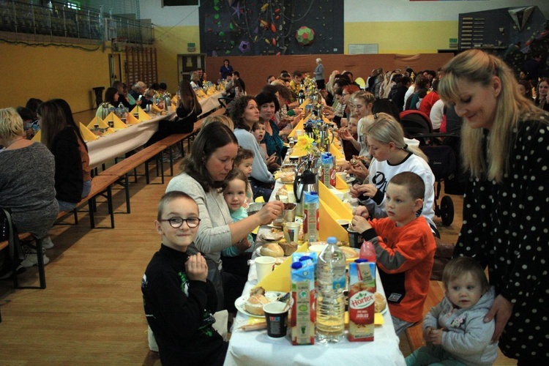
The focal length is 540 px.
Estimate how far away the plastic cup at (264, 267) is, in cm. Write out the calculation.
Edge pixels: (260, 256), (260, 280)
True span ≈ 10.8 cm
Span in the image = 280 - 256 = 24 px
Distance = focal length * true span / span in the image = 540 * 10.8 / 24 = 243.0 cm
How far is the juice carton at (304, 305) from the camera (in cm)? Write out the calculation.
Edge pixels: (302, 253), (302, 345)
True span ≈ 29.6 cm
Span in the image = 345 - 253 = 92 px
Distance = focal length * true span / span in the image = 540 * 29.6 / 92 = 173.7 cm
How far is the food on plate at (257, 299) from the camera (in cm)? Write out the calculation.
Edge pixels: (262, 287), (250, 314)
True span ≈ 10.8 cm
Span in the image = sqrt((262 - 250)^2 + (314 - 287)^2) = 30 px
Distance = focal length * true span / span in the image = 540 * 10.8 / 30 = 194.4 cm
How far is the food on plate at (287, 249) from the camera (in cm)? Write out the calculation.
Edge pixels: (278, 244), (297, 244)
True span ≈ 9.2 cm
Span in the image = 297 - 278 = 19 px
Distance = focal length * true span / span in the image = 540 * 9.2 / 19 = 261.5 cm
